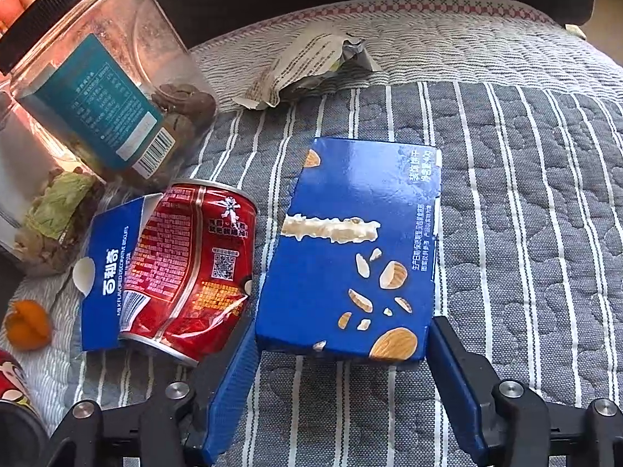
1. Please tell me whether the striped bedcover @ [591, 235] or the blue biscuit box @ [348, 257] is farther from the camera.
The striped bedcover
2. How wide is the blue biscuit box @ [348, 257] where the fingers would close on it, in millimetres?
55 mm
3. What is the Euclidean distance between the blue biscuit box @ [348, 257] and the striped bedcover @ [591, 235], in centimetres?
13.1 cm
